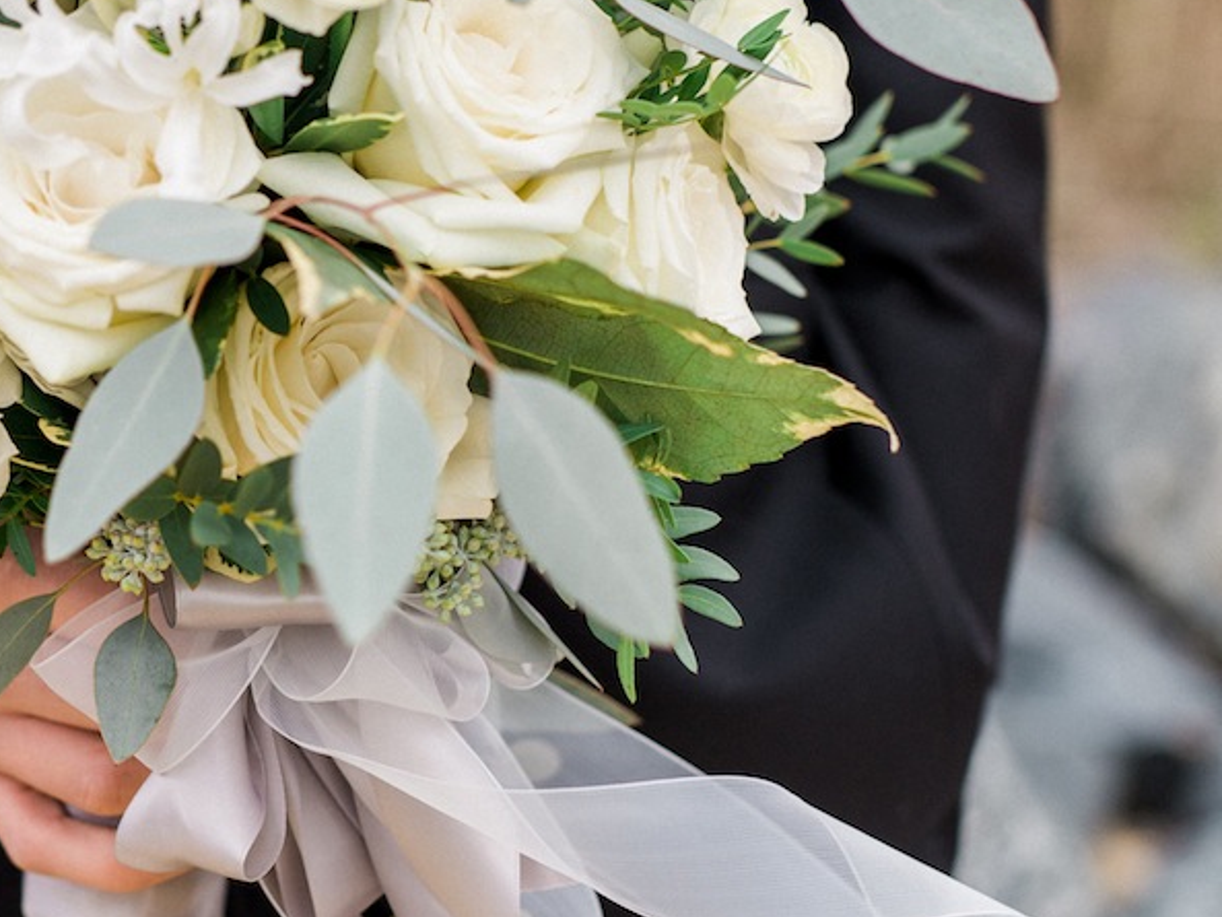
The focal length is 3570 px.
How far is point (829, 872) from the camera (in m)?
0.909
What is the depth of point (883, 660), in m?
1.027
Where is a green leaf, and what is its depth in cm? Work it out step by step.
Position in the image: (662, 367)
Edge pixels: (454, 285), (889, 429)
Size in the image = sqrt((889 - 454)**2 + (429 - 285)**2) = 458 px
Actual size ~ 10.3 cm
Depth = focal length * actual size / size in the image = 3570 * 10.3 / 458 = 80.3 cm
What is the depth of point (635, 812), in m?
0.914
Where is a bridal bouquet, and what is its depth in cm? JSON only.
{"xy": [225, 66], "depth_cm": 78.5}
